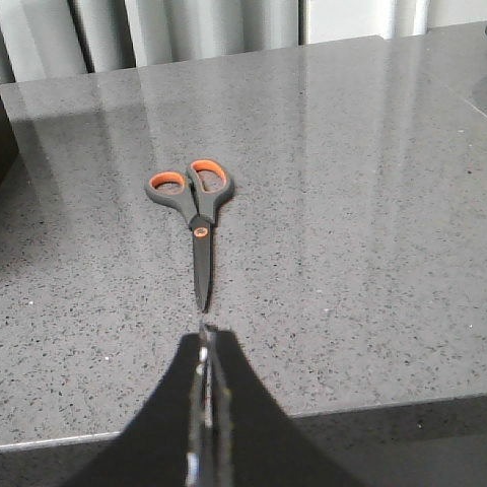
How far do I need to slide sideways to line up with the scissors at (193, 213)?
Left: 9 mm.

What's the remaining forward stroke to the scissors at (193, 213)?
Approximately 288 mm.

